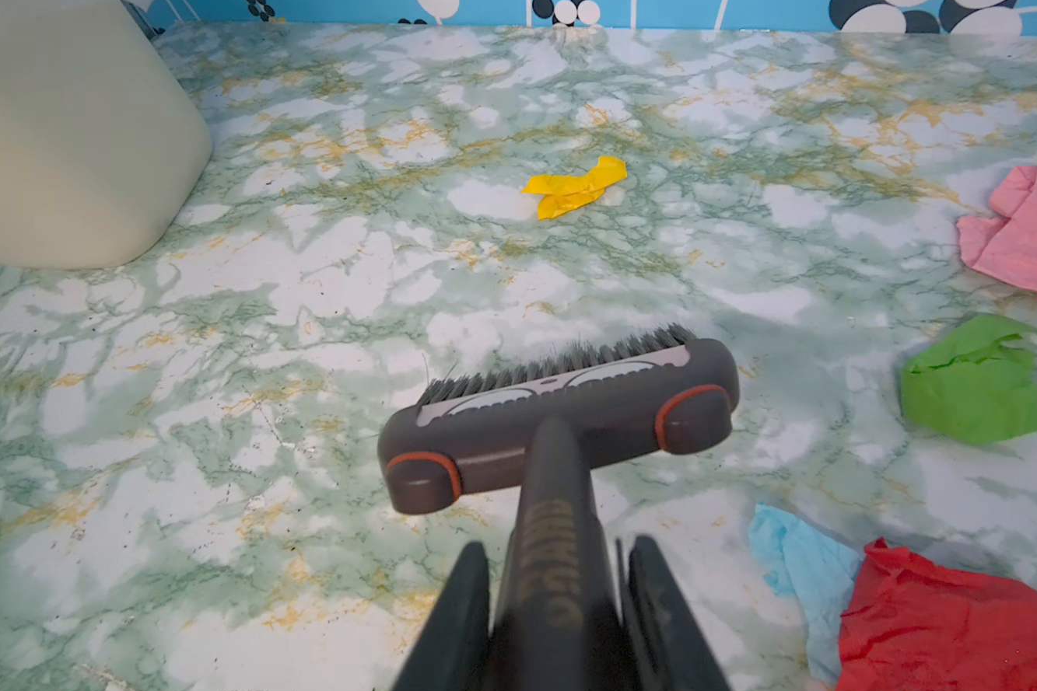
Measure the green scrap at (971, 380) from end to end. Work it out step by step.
Physical size ≈ 7.4 cm
Opposite edges: (900, 392), (1032, 371)
Apparent size = sqrt((1032 - 900)^2 + (392 - 371)^2) = 134 px
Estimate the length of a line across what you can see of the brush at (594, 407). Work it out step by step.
Physical size ≈ 12.1 cm
Opposite edges: (378, 456), (736, 375)
Apparent size = sqrt((736 - 378)^2 + (456 - 375)^2) = 367 px
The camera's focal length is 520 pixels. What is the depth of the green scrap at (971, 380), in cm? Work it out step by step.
Depth = focal length * physical size / apparent size = 520 * 7.4 / 134 = 28.7 cm
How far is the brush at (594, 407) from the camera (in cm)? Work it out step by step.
Depth = focal length * physical size / apparent size = 520 * 12.1 / 367 = 17.1 cm
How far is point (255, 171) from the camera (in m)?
0.52
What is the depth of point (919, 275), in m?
0.36
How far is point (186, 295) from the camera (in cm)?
43.8
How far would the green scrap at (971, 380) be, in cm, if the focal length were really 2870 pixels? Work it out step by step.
Depth = focal length * physical size / apparent size = 2870 * 7.4 / 134 = 158.5 cm
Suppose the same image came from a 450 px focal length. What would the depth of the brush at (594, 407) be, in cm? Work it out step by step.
Depth = focal length * physical size / apparent size = 450 * 12.1 / 367 = 14.8 cm
